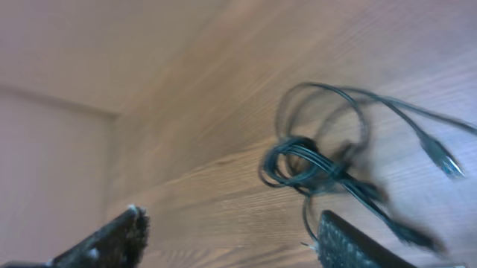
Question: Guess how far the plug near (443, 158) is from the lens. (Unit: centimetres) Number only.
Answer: 23.4

